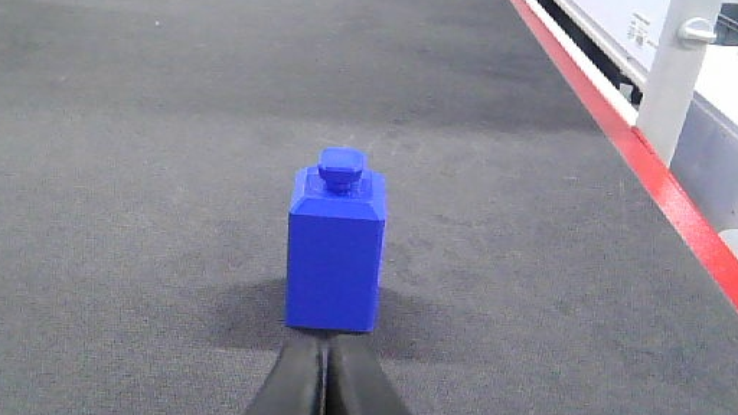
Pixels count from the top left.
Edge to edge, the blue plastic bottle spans 4.5 centimetres.
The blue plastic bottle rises 9.2 centimetres from the table.
